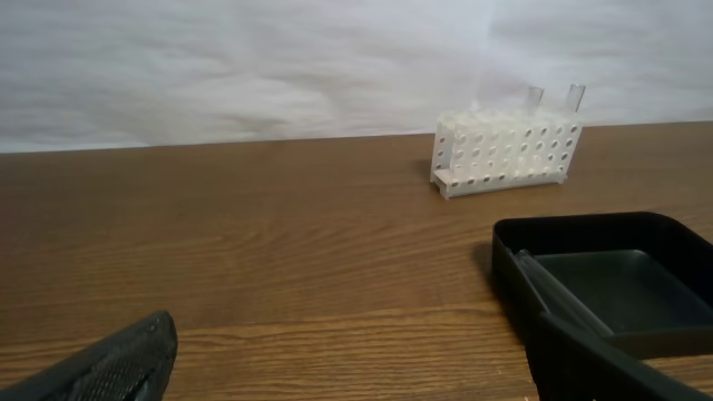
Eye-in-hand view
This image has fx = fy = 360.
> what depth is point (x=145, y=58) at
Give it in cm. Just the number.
53.8
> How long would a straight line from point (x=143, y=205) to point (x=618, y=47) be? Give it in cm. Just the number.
76.5
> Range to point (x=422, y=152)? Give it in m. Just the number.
0.577
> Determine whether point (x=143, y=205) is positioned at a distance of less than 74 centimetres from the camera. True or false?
True.
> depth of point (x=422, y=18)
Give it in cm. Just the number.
54.1
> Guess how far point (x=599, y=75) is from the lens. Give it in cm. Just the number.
61.5
